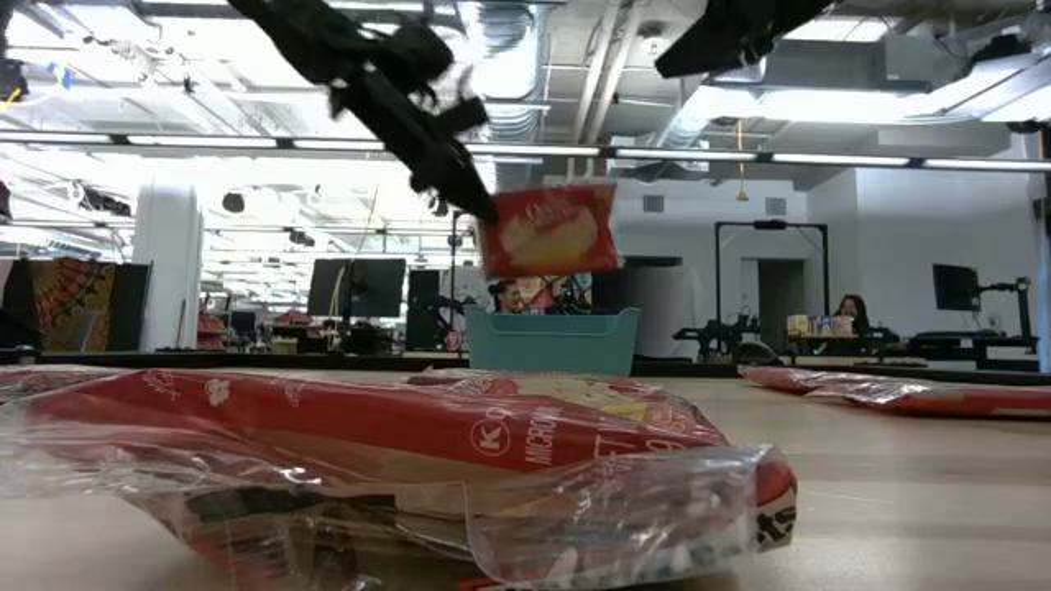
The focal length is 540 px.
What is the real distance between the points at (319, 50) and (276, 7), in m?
0.05
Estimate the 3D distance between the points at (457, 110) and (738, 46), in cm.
28.2
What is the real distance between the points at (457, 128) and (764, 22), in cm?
31.1
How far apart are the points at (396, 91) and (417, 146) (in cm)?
6.3
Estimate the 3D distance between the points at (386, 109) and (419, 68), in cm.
6.8
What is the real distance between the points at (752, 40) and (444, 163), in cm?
28.5
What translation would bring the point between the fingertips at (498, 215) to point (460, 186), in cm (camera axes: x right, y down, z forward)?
-4.1, -3.0, -2.6
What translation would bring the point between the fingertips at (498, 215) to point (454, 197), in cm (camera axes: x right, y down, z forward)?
-4.8, -1.6, -2.9
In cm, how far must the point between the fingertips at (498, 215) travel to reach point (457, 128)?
10.9
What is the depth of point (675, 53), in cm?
47.5
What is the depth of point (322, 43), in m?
0.53
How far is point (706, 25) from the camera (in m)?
0.46
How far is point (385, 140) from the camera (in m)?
0.58
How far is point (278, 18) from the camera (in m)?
0.52
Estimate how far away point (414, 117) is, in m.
0.57
